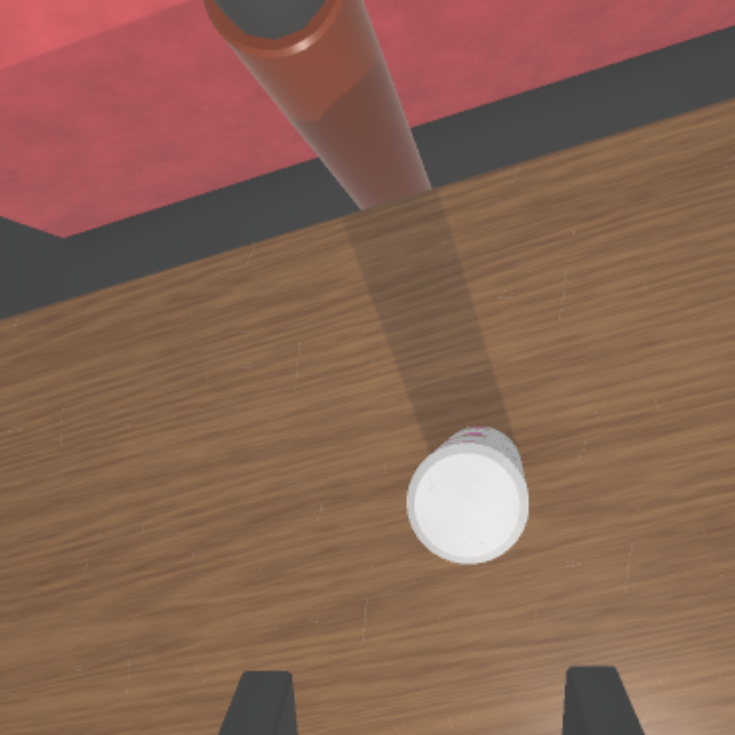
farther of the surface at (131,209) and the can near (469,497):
surface at (131,209)
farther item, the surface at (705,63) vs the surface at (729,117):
surface at (705,63)
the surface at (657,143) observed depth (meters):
0.38
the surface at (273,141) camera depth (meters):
1.07
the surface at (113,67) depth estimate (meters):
0.81
